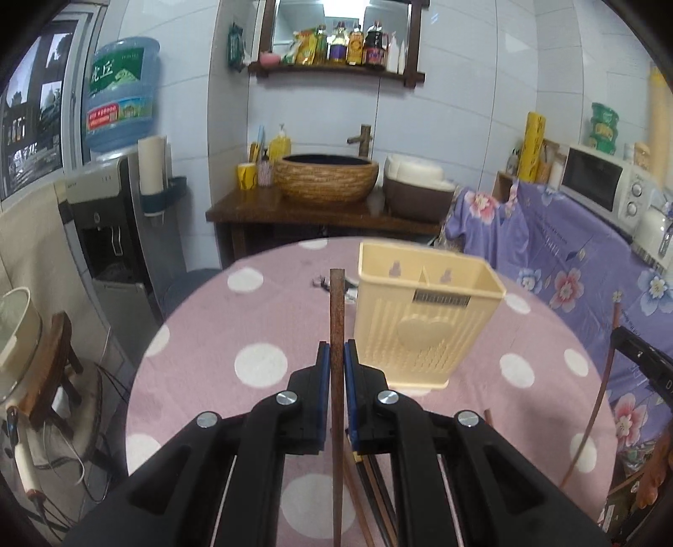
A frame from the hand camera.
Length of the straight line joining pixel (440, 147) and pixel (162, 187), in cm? 118.1
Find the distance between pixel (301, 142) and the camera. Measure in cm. 106.0
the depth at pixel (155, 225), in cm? 66.0
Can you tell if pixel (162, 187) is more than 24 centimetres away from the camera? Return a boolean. true
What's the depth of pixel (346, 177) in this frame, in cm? 76.5
